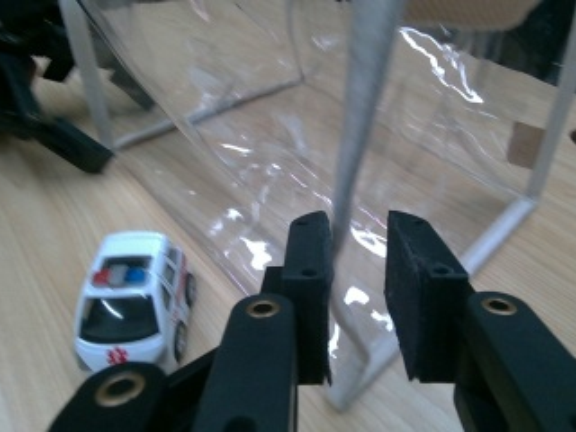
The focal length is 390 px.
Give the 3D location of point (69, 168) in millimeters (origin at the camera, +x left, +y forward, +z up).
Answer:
(153, 289, 34)

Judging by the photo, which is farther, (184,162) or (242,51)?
(242,51)

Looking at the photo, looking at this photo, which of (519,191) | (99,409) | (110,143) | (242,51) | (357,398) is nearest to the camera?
(99,409)

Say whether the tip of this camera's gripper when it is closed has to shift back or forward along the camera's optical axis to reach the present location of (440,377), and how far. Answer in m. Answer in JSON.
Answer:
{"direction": "back", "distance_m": 0.034}

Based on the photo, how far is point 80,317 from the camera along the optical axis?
16.8 cm

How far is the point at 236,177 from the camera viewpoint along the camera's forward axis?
281 millimetres

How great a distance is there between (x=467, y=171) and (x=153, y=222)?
0.225 meters

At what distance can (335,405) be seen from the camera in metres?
0.166

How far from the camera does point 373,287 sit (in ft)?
0.693

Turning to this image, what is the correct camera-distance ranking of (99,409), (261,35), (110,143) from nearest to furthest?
(99,409), (110,143), (261,35)

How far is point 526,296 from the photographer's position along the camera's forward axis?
20.5 centimetres

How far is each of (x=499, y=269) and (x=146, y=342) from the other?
19.0 centimetres

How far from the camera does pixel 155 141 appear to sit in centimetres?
31.3

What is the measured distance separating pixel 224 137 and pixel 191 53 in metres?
0.170

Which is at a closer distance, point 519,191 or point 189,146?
point 519,191

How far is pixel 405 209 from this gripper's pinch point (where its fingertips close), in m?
0.157

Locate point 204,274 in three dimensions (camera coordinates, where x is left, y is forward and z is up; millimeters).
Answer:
(45, 220, -32)

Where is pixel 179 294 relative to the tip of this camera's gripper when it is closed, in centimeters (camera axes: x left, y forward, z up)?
(7.0, 7.8, -3.0)

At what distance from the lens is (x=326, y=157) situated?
29.9 centimetres

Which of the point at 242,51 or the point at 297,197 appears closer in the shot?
the point at 297,197

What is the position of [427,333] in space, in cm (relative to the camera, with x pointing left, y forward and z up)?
(-2.7, 7.5, -2.3)

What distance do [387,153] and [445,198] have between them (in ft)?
0.202

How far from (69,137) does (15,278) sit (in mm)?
89

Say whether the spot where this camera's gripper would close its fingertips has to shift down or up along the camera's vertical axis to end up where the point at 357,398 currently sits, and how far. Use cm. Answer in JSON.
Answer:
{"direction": "down", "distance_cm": 7.4}

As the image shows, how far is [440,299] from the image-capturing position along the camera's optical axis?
72 millimetres

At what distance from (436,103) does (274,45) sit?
7.92 inches

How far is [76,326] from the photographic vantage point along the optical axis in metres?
0.168
